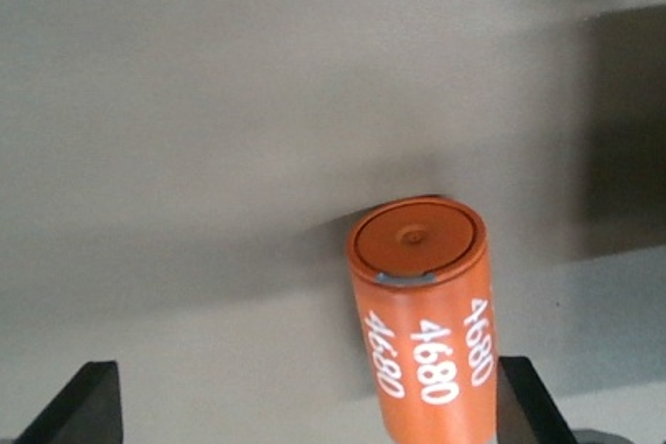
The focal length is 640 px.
forward reach from the fingertips to the orange cylinder seen at (428, 324) (cm)	2.9
sideways offset of the orange cylinder seen at (428, 324) from fingertips (cm; count left as positive)	-3.3
